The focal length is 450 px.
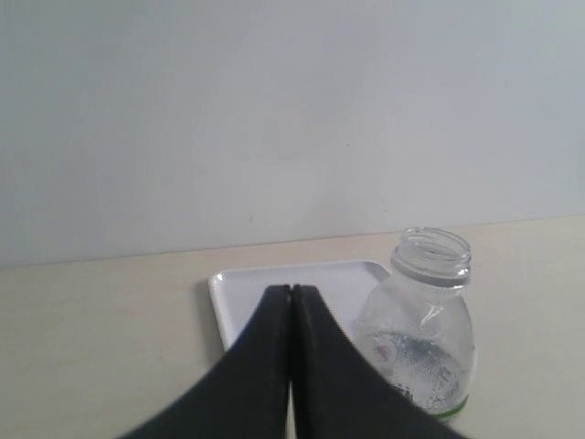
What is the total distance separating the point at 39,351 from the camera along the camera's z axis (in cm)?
45.6

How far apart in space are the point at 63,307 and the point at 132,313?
7.9 centimetres

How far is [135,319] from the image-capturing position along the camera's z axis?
0.516 metres

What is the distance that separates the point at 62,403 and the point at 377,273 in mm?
421

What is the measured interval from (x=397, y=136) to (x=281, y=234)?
0.800 feet

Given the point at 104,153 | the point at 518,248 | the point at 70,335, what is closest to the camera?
the point at 70,335

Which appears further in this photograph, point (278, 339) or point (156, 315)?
point (156, 315)

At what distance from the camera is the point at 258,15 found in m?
0.573

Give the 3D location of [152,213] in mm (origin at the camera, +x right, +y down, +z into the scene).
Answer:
(-196, 20, 636)

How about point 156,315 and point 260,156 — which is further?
point 260,156

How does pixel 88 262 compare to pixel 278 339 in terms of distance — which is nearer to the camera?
pixel 278 339

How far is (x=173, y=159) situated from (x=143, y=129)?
5.6 cm

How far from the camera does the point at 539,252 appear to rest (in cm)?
76.3

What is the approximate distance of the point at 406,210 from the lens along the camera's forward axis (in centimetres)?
79.9

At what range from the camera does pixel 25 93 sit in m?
0.522

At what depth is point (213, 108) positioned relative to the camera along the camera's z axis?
0.605m

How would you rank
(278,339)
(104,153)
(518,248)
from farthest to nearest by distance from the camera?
(518,248) → (104,153) → (278,339)

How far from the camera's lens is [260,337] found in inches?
3.32

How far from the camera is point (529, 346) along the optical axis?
20.58 inches

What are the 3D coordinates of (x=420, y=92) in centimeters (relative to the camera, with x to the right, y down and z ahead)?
(20.1, -16.6, 70.4)

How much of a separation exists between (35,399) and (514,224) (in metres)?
0.823

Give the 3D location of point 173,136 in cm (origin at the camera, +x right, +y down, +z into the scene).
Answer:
(-15.7, -8.4, 60.2)

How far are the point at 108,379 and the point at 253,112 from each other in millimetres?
371
